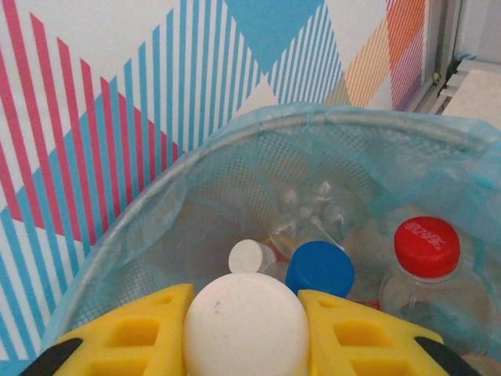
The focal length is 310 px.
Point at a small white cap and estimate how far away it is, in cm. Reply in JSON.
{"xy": [250, 256], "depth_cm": 22.3}
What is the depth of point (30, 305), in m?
0.187
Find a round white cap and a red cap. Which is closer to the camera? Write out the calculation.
Round white cap: at (245, 317), depth ~ 7.3 cm
Red cap: at (427, 247), depth ~ 15.5 cm
Comparison: 7.3 < 15.5
Closer to the camera: round white cap
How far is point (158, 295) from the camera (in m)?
0.083
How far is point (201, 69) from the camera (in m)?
0.200
